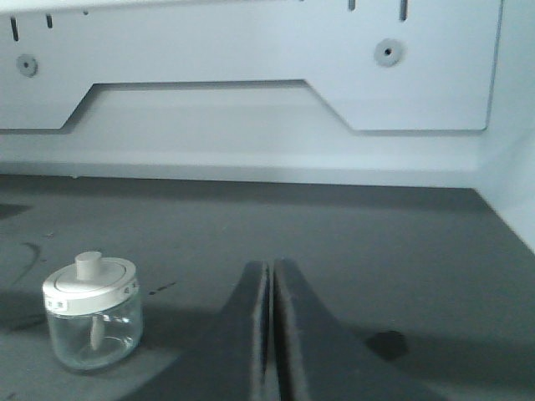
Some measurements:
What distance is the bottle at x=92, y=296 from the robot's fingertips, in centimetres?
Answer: ~28.9 centimetres
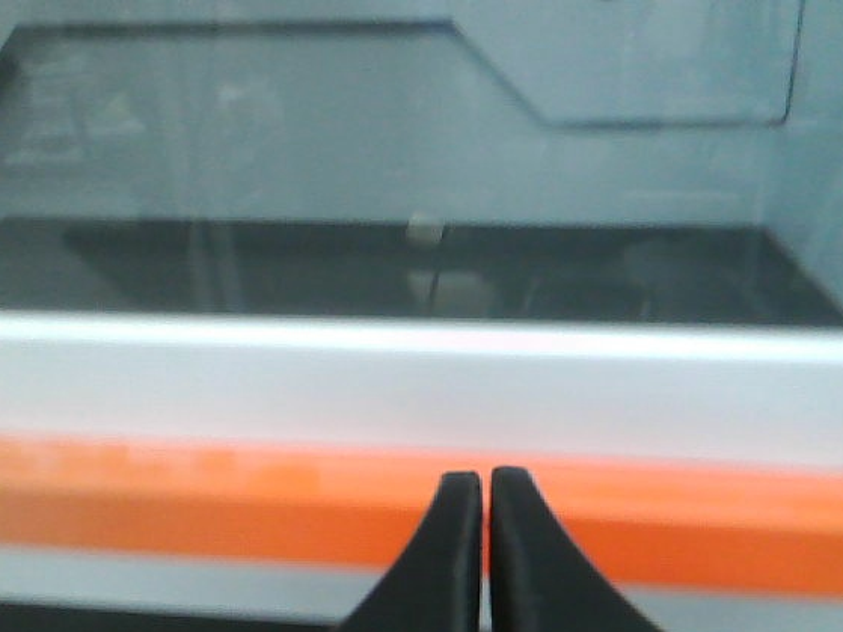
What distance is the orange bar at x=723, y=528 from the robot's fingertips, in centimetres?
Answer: ~7.3 centimetres
